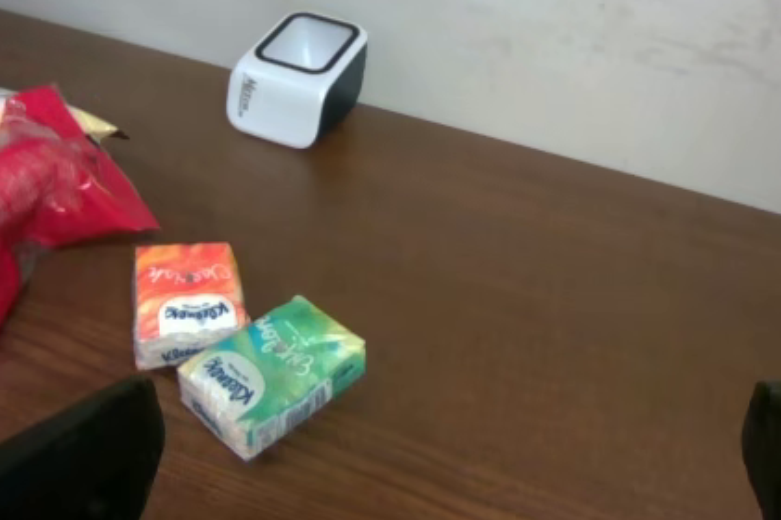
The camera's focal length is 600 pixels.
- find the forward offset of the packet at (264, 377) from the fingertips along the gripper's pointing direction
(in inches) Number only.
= 5.6
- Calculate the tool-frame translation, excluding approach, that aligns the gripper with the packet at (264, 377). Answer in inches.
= left: 3.4, then down: 4.8
